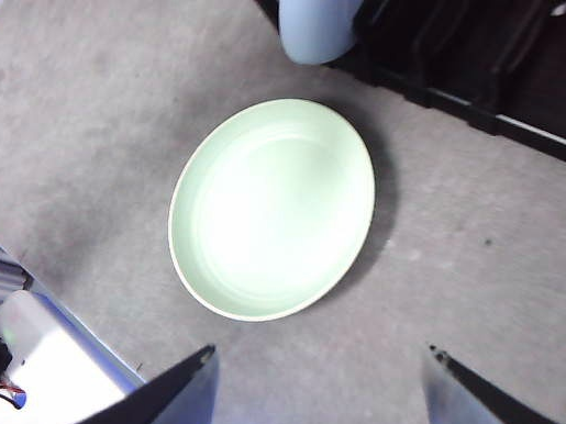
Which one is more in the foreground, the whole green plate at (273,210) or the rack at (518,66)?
rack

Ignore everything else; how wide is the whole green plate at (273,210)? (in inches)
7.8

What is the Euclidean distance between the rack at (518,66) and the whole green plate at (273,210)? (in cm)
23.0

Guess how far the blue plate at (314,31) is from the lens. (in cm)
38.1

